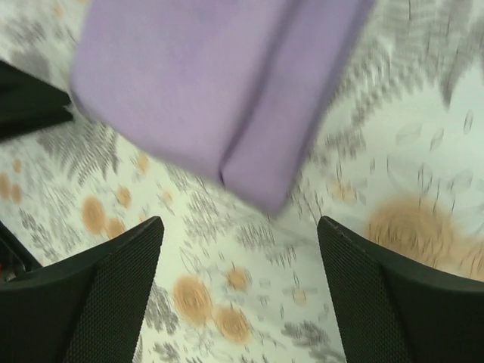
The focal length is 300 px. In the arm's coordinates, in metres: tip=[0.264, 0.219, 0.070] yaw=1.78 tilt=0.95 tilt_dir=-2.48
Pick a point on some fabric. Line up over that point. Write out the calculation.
Fabric: at (215, 87)
Where the gripper would land: (285, 210)
Error right in the picture: about -0.037 m
Error up in the picture: about 0.079 m
Picture right, in the arm's axes = (cos(yaw), sin(yaw)) = (cos(1.78), sin(1.78)) = (-0.208, 0.978)
Picture up, in the arm's axes = (-sin(yaw), cos(yaw)) = (-0.978, -0.208)
Move = error right * picture right + error up * picture up = -0.037 * (-0.208, 0.978) + 0.079 * (-0.978, -0.208) = (-0.070, -0.053) m
Goal = tip + move = (0.264, 0.219) + (-0.070, -0.053) = (0.194, 0.166) m
Distance to move = sqrt((-0.070)^2 + (-0.053)^2) = 0.088 m
Lined up already (within 0.02 m)? 0.088 >= 0.02, so no
